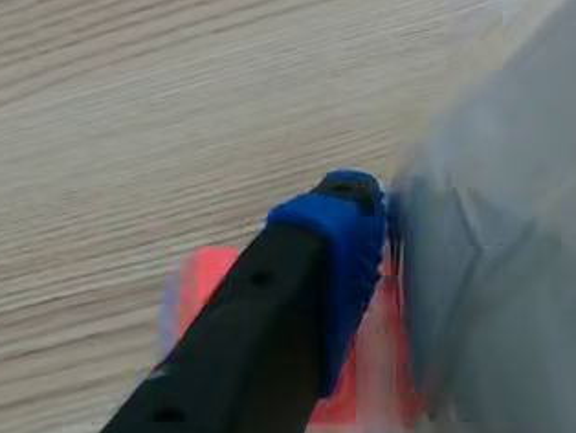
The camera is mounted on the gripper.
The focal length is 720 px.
Pixel (459, 123) — depth? Report lengths in centimetres. No need to be exact.
19 cm
the depth at pixel (72, 307)? Report lengths in centimetres. No need to be exact.
20 cm
Depth estimate for pixel (131, 307), please. Report lengths in centimetres. No need to be exact.
19 cm
What is the depth value of pixel (233, 30)? Report lengths in centimetres. No need to be exact.
21 cm
How far is pixel (452, 72) from where the picture was taken? Report lengths in centimetres. No need to be exact.
19 cm
